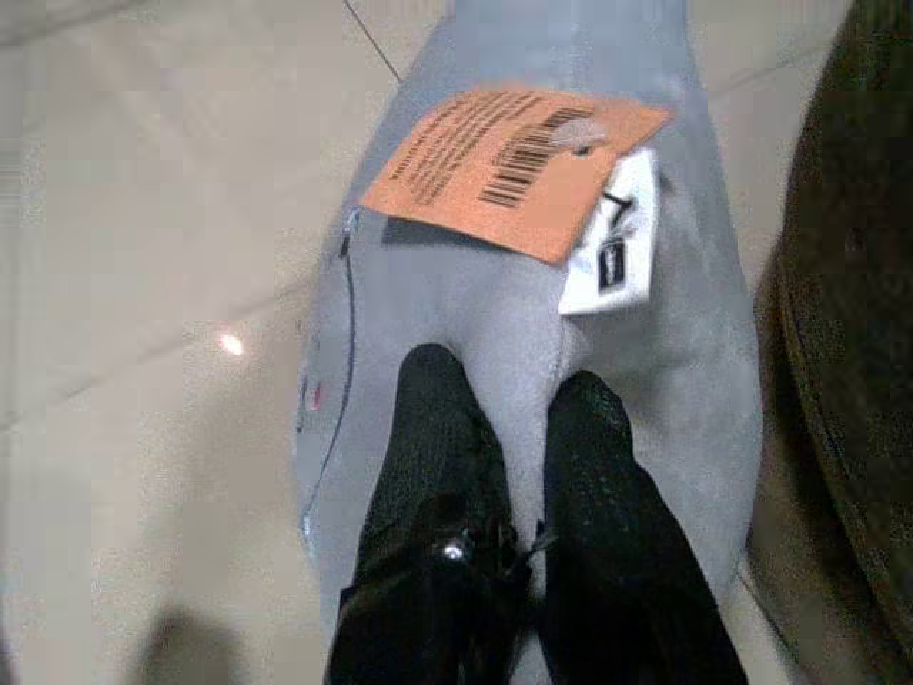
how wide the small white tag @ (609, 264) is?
11 millimeters
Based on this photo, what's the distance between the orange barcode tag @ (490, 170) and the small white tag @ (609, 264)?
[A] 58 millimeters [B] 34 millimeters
B
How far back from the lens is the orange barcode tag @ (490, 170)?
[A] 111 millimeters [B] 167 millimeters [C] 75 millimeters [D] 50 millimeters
A
